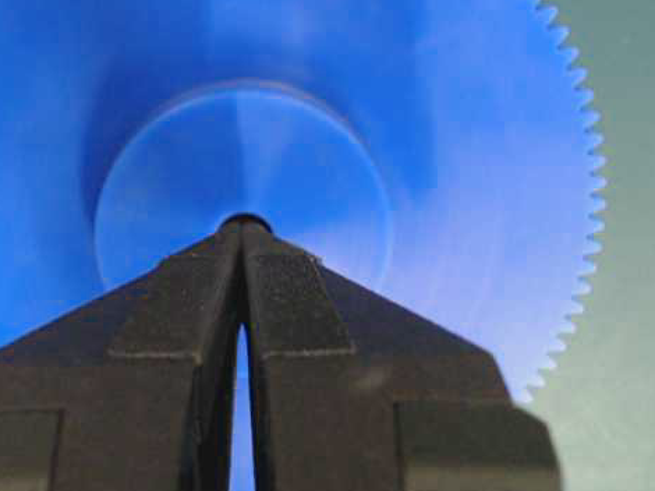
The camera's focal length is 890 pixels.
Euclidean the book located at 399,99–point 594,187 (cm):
not in this picture
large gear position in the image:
252,85
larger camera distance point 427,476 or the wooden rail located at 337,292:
wooden rail not visible
